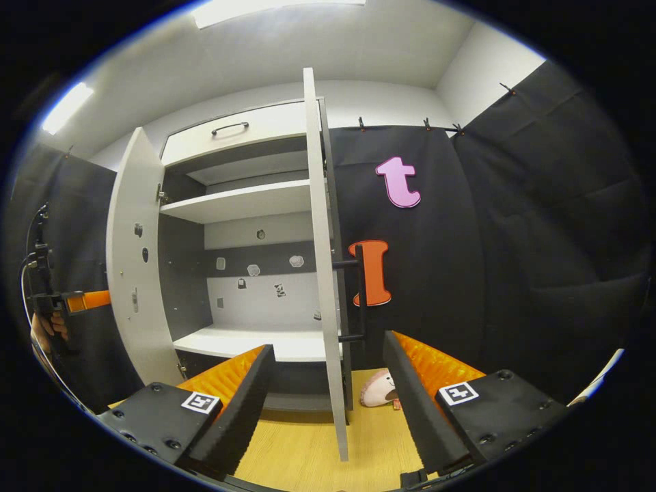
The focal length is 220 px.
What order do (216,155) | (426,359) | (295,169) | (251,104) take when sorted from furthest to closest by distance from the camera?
(251,104)
(295,169)
(216,155)
(426,359)

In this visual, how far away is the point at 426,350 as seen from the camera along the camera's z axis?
4.30 inches

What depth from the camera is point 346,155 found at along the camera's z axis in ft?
2.993

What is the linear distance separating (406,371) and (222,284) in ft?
2.581

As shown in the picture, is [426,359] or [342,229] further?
[342,229]

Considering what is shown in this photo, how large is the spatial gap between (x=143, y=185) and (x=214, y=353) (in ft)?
1.624

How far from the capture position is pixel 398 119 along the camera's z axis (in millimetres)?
1131

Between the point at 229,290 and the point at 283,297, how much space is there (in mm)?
211

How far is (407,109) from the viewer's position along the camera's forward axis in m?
1.158

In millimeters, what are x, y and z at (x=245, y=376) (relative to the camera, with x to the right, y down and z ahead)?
(-45, 81, 94)

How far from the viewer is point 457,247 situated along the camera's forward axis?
837mm

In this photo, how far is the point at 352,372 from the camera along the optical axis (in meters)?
0.807

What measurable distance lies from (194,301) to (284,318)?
0.326 meters

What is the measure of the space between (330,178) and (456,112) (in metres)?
1.538

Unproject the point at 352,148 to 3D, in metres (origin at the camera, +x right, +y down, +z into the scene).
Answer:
(0.117, -0.512, 0.919)

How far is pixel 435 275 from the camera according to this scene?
0.842 metres

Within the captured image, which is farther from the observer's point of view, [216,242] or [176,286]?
[216,242]

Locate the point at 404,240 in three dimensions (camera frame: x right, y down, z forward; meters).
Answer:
(0.320, -0.025, 0.878)

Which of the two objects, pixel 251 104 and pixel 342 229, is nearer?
pixel 342 229

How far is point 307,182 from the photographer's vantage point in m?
0.432

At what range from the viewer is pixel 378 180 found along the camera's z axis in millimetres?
902

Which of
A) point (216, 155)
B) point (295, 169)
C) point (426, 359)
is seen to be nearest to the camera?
point (426, 359)

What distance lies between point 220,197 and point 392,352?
0.483 m
